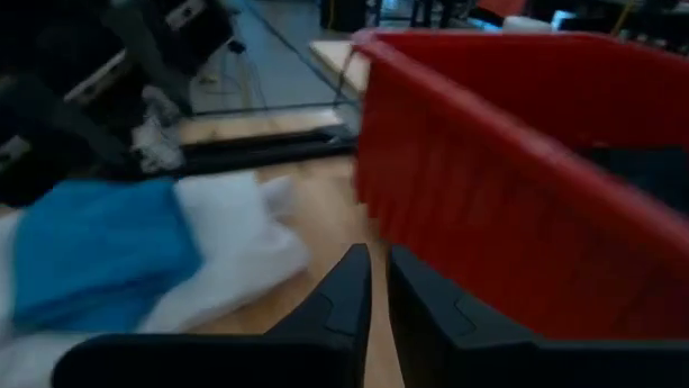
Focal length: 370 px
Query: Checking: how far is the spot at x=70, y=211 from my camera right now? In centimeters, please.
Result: 32.1
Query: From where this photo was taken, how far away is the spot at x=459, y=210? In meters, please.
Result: 0.309
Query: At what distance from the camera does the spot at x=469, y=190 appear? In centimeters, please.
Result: 29.2
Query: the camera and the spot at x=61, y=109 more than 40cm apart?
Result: No.
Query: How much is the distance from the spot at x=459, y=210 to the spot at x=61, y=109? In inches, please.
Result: 11.0
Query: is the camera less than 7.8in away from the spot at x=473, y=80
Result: No.
